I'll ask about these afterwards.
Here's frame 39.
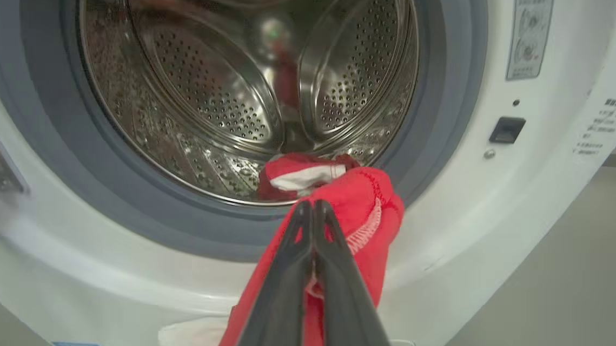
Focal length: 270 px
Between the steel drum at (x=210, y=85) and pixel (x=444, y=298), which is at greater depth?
The steel drum at (x=210, y=85)
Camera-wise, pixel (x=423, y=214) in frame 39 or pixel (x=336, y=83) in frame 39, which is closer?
Pixel (x=423, y=214) in frame 39
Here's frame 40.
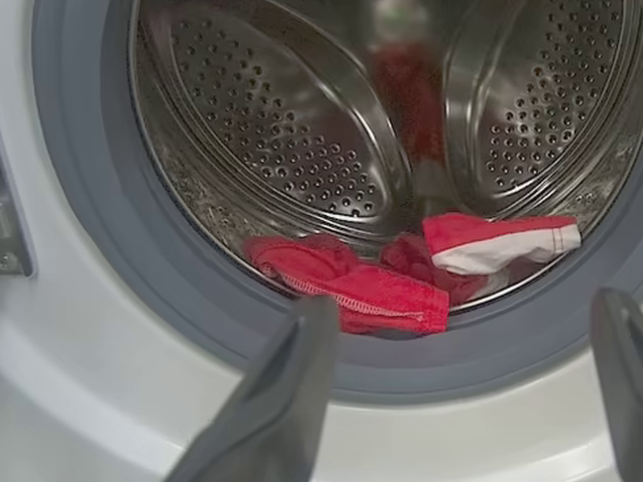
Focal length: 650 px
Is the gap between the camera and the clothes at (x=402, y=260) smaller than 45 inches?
Yes
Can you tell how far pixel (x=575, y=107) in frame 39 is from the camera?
Roughly 7 inches
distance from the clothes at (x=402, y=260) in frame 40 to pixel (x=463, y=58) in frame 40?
Roughly 11 inches
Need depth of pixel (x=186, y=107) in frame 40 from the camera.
Roughly 28 inches
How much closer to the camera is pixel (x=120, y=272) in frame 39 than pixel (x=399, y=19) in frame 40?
14 inches
